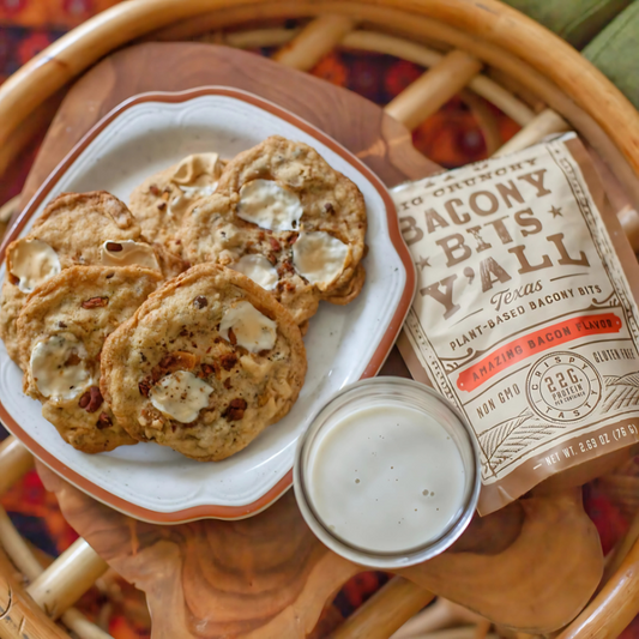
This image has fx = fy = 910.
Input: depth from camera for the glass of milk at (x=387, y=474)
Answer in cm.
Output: 41.6 centimeters.
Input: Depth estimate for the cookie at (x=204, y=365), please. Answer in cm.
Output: 41.9 centimeters.
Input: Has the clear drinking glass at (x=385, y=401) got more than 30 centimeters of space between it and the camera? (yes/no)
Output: Yes.
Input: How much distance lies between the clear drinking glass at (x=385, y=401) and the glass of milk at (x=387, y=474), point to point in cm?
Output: 3.5 centimeters.
